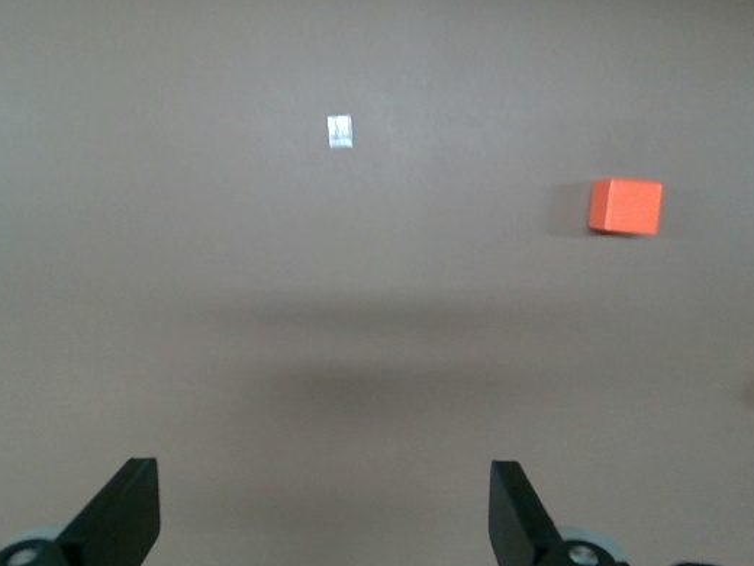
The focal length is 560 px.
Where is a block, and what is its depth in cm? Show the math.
Position in the image: (624, 205)
Opposite edges: (623, 232), (627, 178)
Size in pixels = √((627 - 623)² + (232 - 178)²) = 54 px
True size ≈ 5.1 cm
Distance = focal length × true size / size in pixels = 560 × 5.1 / 54 = 52.9 cm
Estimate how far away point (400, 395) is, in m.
0.606
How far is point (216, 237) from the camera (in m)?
0.597
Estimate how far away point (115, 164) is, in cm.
59.4
